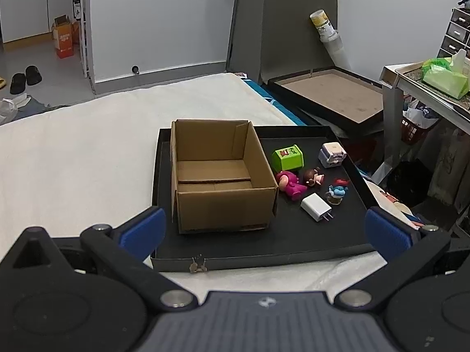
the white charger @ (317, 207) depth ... 0.549m.
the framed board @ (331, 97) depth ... 1.037m.
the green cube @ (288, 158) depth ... 0.619m.
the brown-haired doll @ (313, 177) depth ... 0.613m.
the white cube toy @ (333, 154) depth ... 0.658m.
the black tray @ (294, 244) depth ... 0.499m.
